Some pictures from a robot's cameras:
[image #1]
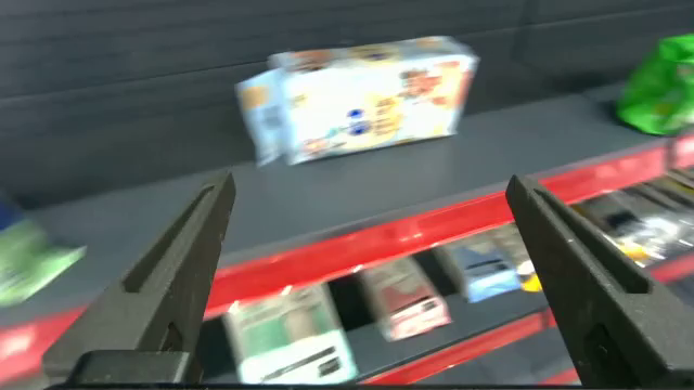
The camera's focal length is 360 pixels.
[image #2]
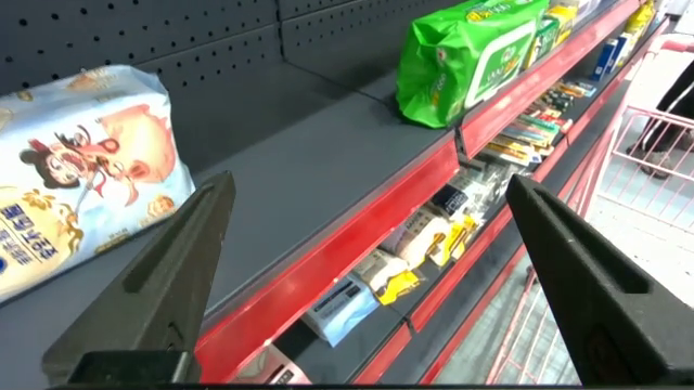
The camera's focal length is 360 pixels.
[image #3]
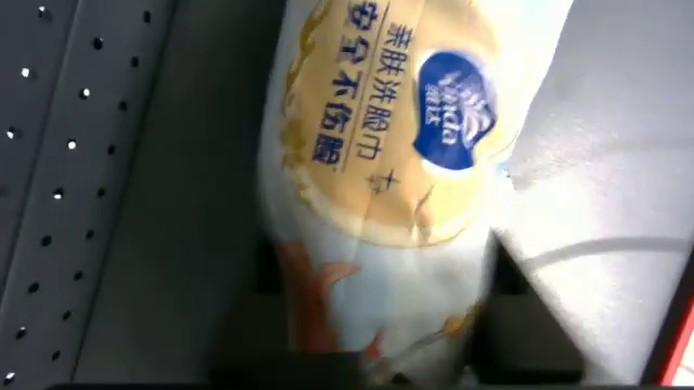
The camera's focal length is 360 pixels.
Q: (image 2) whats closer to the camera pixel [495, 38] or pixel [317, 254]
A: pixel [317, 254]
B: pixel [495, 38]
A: A: pixel [317, 254]
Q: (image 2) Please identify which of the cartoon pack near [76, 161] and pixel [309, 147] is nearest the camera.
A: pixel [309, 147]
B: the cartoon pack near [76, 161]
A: B: the cartoon pack near [76, 161]
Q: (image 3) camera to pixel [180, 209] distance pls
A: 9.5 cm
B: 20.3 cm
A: B: 20.3 cm
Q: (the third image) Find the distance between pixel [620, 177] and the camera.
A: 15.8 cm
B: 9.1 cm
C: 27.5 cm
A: A: 15.8 cm
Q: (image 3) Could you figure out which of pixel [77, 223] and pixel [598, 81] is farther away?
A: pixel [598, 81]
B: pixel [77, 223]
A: B: pixel [77, 223]
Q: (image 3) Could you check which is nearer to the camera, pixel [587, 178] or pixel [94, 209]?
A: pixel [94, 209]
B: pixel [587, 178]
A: B: pixel [587, 178]
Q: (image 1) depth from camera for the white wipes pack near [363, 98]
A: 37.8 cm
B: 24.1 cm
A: A: 37.8 cm
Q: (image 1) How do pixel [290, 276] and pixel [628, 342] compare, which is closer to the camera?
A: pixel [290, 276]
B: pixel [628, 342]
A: B: pixel [628, 342]
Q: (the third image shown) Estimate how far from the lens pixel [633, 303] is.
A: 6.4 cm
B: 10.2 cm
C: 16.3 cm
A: C: 16.3 cm
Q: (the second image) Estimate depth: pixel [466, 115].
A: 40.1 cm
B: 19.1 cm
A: A: 40.1 cm
